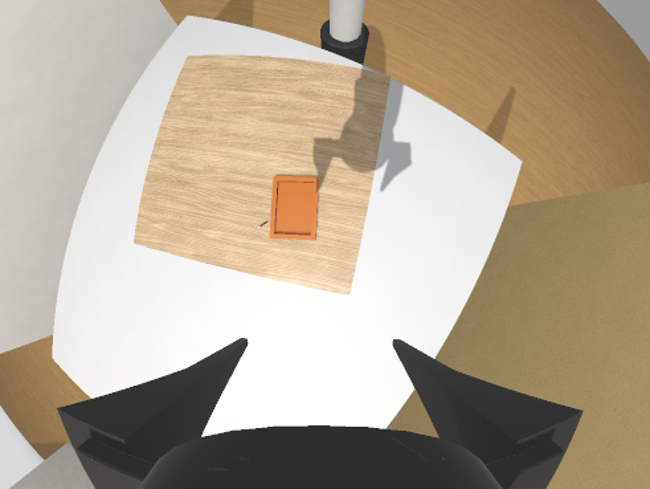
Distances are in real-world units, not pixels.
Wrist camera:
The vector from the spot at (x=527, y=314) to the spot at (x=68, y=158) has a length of 1.032 m.
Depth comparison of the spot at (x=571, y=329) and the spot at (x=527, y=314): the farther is the spot at (x=527, y=314).
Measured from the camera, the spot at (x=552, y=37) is 1.307 m away.
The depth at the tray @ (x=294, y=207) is 0.426 m.
